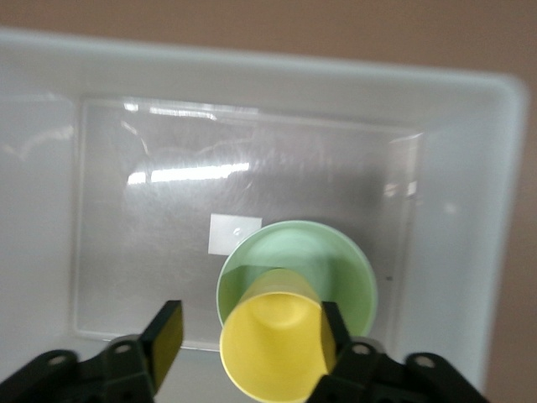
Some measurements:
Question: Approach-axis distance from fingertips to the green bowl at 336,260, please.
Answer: 12.3 cm.

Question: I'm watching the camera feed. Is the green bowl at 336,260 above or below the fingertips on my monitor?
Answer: Above.

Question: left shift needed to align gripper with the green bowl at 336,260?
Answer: No.

